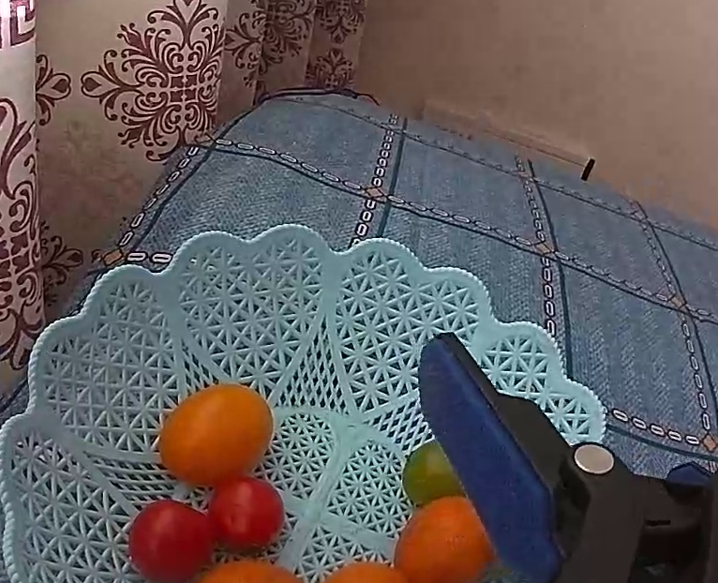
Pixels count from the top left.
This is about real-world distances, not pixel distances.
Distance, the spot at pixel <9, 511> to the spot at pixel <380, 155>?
14.6 inches.
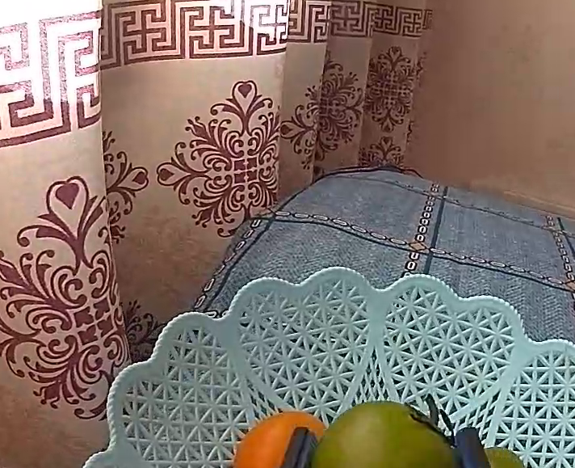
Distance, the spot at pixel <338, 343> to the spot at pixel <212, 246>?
8.9 inches.
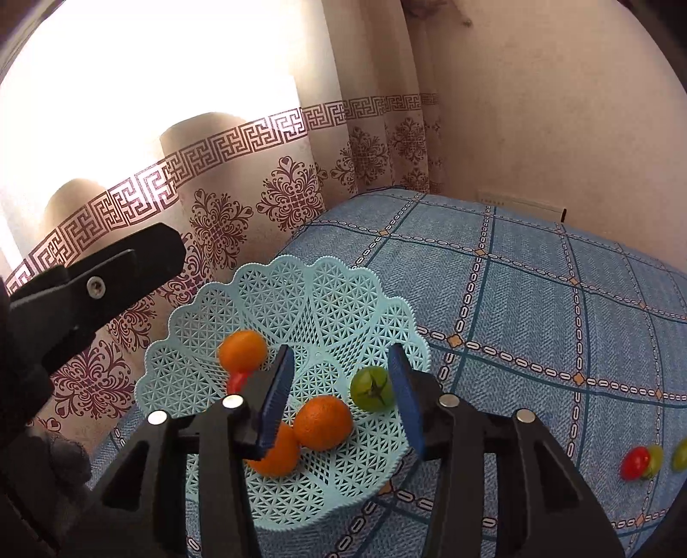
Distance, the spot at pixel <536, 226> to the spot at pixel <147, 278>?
17.6 inches.
